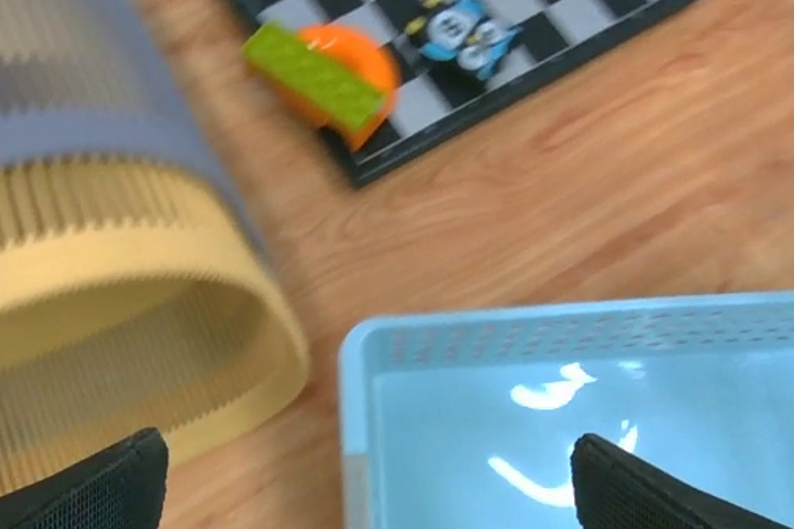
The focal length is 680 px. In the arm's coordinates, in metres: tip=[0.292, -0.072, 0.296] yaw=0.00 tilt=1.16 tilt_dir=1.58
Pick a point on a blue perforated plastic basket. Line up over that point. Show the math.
Blue perforated plastic basket: at (775, 385)
Going straight down, the gripper lands at: (379, 514)
Offset right in the picture: about 0.243 m
Offset up in the picture: about 0.080 m
Picture right, in the arm's axes = (cos(yaw), sin(yaw)) = (cos(0.00), sin(0.00)) = (1.000, 0.000)
Picture up, in the arm's axes = (-sin(yaw), cos(yaw)) = (0.000, 1.000)
Move = offset right * picture right + offset up * picture up = 0.243 * (1.000, 0.000) + 0.080 * (0.000, 1.000) = (0.243, 0.080) m
Target = tip + move = (0.292, -0.072) + (0.243, 0.080) = (0.535, 0.008) m
Distance to move = sqrt(0.243^2 + 0.080^2) = 0.256 m
Lined up before moving (within 0.02 m)? 0.256 >= 0.02, so no
